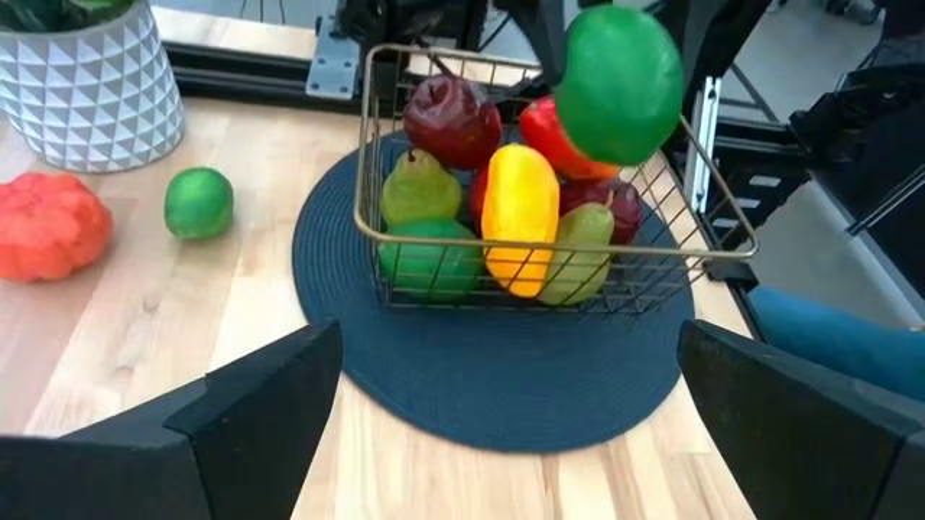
In this photo, which way should my eyes move to go from the rough green oval fruit at pixel column 617, row 94 to the lime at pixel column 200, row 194, right or left?
left

If a vertical line through the gripper splits the frame and I delete the piece holding the lime, is it the left or right piece that gets deleted?
left

A gripper starting at the camera moves straight at a fixed speed. Which of the red apple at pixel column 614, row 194 or the rough green oval fruit at pixel column 617, row 94 takes less time to reach?
the rough green oval fruit

Counting everything to the gripper's left as seen by the camera, is the red apple one of the things counted?
no

Going by the picture, should the red apple be shifted right or left to make it more off-centre?
right

Printing this photo line by line beginning at the top, would the rough green oval fruit at pixel column 617, row 94 start printing earlier than the lime?
yes

